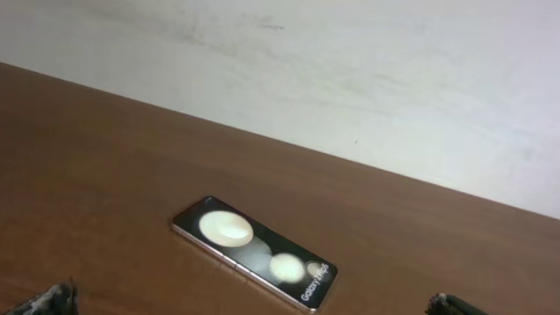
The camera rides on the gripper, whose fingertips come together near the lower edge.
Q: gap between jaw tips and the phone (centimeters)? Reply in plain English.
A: roughly 27.6 cm
